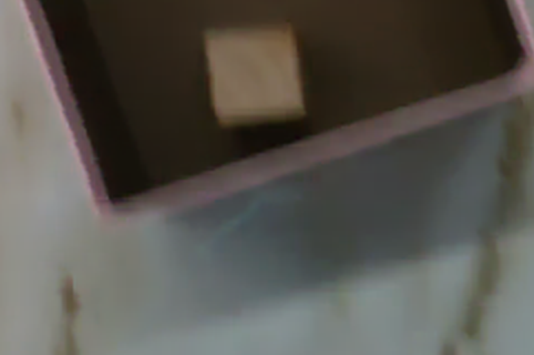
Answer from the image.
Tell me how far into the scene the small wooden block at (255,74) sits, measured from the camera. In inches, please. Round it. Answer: It's 13 inches away.
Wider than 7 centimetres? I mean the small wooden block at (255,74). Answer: No.
